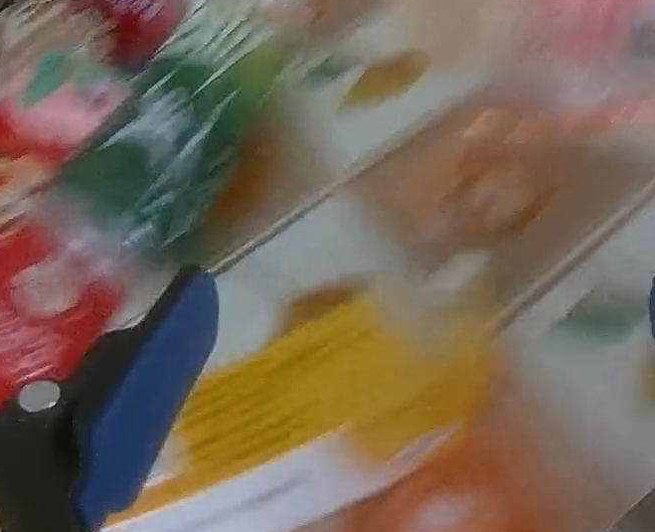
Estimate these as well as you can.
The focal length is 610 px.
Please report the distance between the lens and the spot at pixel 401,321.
8.8 in
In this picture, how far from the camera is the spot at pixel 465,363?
8.1 in
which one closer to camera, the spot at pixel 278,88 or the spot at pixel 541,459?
The spot at pixel 541,459
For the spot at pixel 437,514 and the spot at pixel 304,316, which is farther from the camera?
The spot at pixel 304,316
